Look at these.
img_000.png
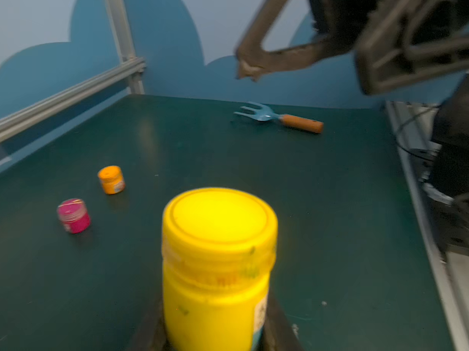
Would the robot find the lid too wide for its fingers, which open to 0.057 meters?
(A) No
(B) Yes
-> A
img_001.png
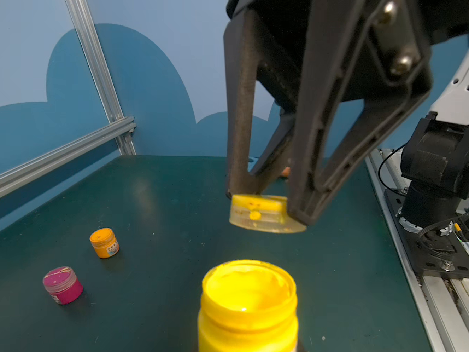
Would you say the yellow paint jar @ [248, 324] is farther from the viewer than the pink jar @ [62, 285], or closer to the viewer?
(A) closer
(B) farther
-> A
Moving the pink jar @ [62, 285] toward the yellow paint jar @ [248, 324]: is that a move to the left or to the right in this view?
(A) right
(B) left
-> A
